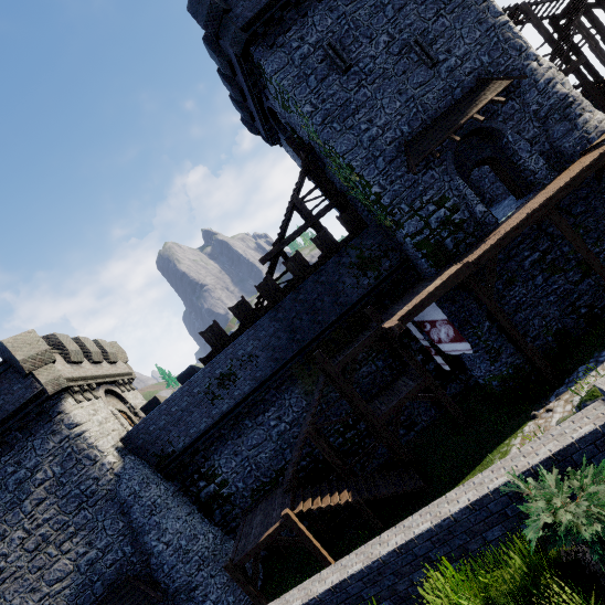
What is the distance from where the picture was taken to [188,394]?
18530mm

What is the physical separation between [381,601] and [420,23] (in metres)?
21.4

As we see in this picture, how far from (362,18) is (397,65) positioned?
2701 millimetres

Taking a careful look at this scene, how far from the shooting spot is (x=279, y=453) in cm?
1882

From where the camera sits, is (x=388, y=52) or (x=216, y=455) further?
(x=216, y=455)

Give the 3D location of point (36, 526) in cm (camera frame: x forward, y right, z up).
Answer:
(1601, -1203, -1021)

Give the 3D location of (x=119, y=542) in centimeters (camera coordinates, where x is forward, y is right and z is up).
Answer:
(1627, -850, -1127)

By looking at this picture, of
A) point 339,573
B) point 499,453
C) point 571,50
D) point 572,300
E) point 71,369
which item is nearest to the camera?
point 339,573

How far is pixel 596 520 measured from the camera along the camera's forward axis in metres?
3.52

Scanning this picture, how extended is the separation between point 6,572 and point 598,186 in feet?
103

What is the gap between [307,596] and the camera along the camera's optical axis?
253 inches

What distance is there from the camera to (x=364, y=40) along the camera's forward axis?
16910 mm

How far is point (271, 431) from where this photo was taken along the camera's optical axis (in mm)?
18888

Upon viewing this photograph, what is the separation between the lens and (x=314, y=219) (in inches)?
805

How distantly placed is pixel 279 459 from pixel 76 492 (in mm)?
9590

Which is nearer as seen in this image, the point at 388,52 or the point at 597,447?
the point at 597,447

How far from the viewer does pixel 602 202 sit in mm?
15575

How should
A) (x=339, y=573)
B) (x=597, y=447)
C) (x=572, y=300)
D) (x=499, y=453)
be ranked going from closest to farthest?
(x=597, y=447) < (x=339, y=573) < (x=499, y=453) < (x=572, y=300)

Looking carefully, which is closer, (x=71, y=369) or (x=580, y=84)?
(x=71, y=369)

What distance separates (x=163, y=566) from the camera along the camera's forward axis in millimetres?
15837

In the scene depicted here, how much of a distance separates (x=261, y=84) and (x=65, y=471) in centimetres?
2138

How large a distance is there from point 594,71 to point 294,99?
19782mm

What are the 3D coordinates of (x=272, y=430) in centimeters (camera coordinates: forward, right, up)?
(1889, -161, -697)
